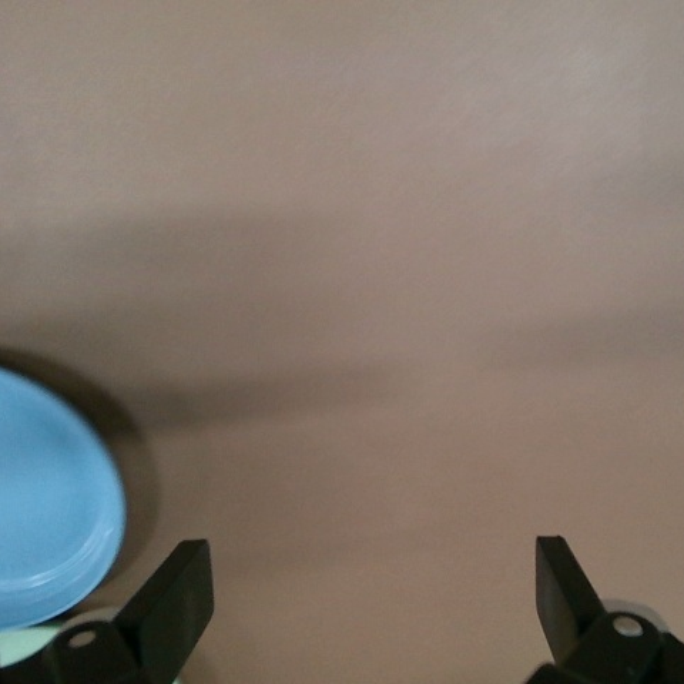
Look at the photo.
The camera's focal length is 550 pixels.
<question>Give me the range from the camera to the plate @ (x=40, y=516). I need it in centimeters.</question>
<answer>37.2</answer>
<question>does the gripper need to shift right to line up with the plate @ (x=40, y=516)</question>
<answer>no</answer>
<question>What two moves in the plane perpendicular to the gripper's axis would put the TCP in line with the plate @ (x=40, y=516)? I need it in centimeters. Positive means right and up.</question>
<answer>-24.1, -8.1</answer>
